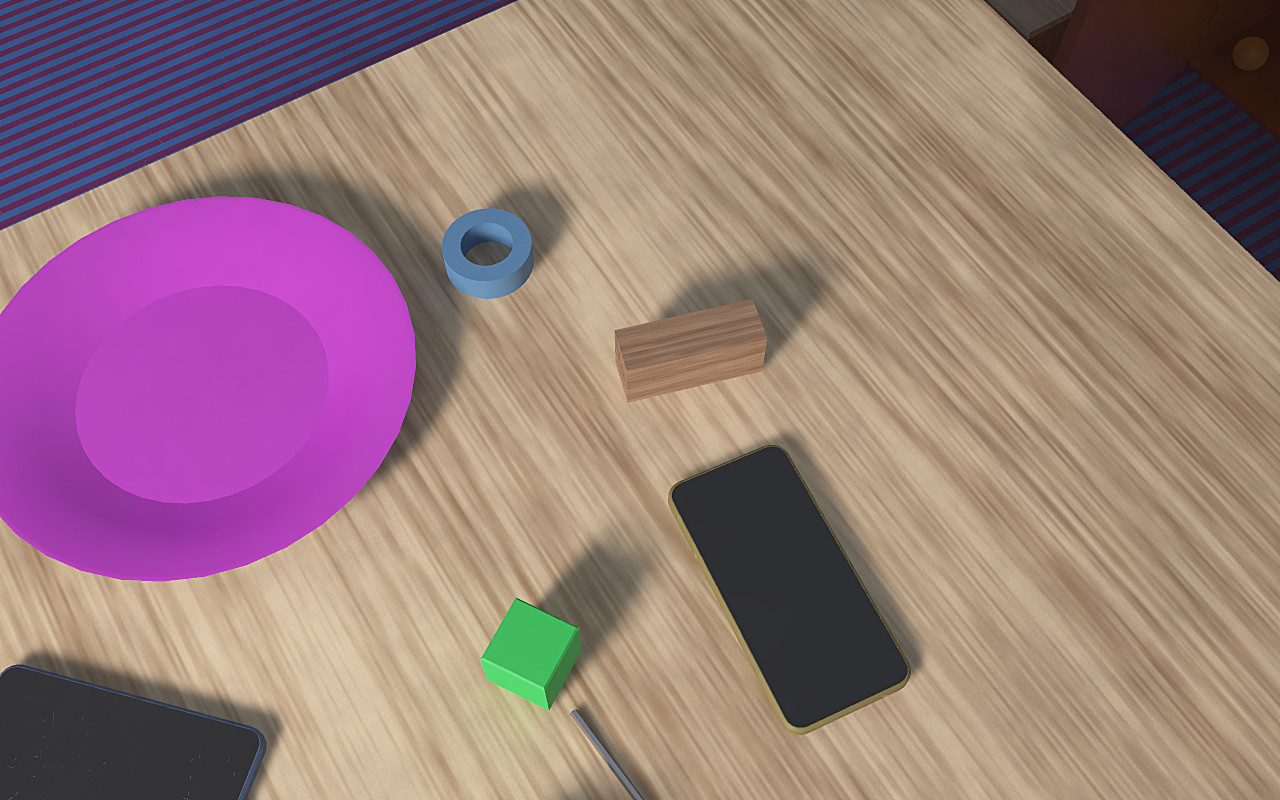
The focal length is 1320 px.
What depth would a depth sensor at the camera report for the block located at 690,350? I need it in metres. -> Estimated at 0.741 m.
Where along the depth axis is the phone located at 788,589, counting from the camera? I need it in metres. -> Close to 0.701 m.
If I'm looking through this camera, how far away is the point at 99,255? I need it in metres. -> Roughly 0.796 m from the viewpoint.
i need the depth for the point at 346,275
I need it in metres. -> Close to 0.791 m.
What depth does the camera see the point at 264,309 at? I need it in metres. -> It's 0.794 m away.
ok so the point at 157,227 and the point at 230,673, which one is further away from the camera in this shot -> The point at 157,227 is the farther one.
